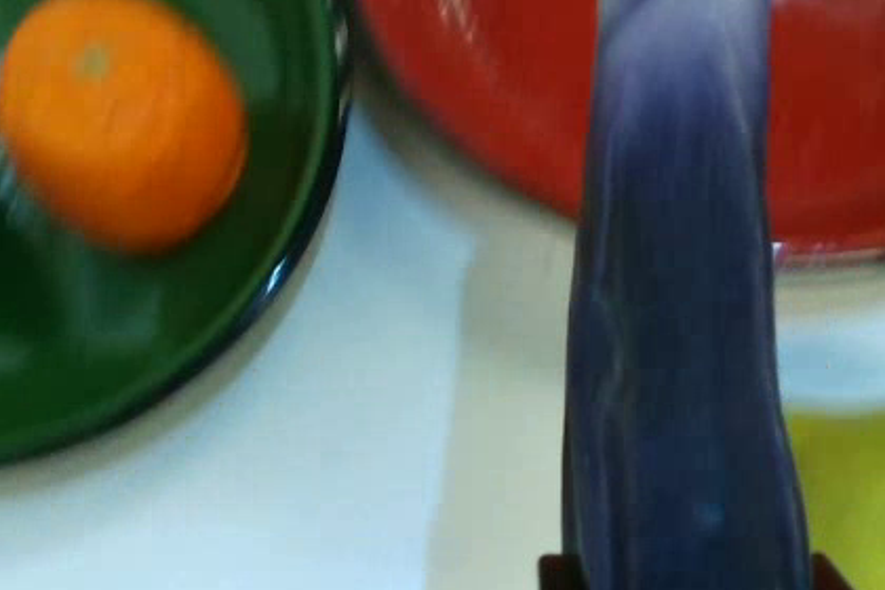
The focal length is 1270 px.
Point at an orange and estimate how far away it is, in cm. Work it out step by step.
Position in the image: (121, 108)
Edge pixels: (37, 198), (201, 34)
Span in the image = √((201 − 37)² + (198 − 34)²) = 232 px
Actual span ≈ 6.2 cm
Depth = focal length × actual span ÷ span in the image = 1270 × 6.2 ÷ 232 = 33.9 cm
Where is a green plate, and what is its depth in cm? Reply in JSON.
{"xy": [3, 340], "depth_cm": 36.0}
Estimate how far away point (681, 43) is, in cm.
18.0
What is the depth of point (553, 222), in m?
0.350
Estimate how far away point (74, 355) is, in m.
0.357
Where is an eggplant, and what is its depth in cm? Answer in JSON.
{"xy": [681, 498], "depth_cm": 15.7}
